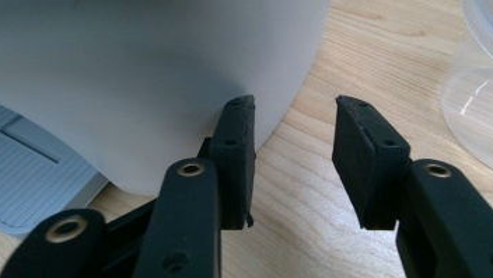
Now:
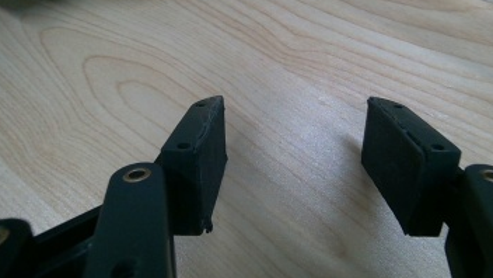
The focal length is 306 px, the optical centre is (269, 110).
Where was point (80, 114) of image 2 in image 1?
out of view
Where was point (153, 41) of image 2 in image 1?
hidden
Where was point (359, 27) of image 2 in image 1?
hidden
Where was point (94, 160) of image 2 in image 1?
out of view
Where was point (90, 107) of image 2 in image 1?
out of view
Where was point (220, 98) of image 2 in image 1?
on the gripper
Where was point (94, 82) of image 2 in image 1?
out of view
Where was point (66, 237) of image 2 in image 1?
on the gripper
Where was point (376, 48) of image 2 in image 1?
hidden
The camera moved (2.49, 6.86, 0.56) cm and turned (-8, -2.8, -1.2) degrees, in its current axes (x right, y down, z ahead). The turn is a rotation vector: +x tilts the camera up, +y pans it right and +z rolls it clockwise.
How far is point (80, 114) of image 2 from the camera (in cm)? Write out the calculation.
Match in image 1: out of view, so can't triangulate
Estimated depth ≈ 11.8 cm
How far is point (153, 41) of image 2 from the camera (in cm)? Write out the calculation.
Match in image 1: hidden, so can't triangulate
Estimated depth ≈ 13.5 cm
